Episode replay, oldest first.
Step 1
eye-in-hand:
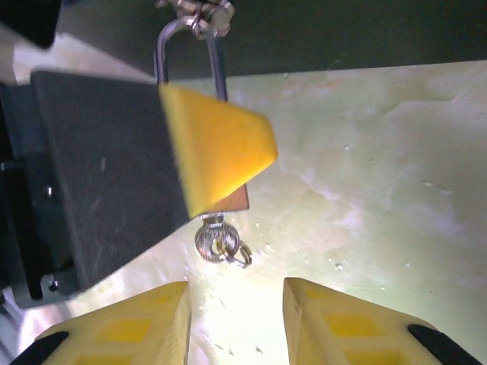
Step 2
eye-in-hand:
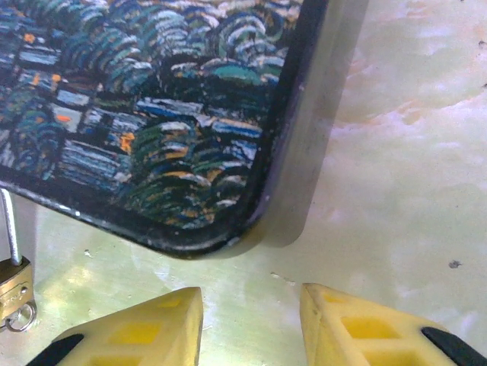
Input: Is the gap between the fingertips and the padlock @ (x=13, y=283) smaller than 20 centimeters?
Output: yes
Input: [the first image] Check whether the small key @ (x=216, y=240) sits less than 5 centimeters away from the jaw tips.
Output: yes
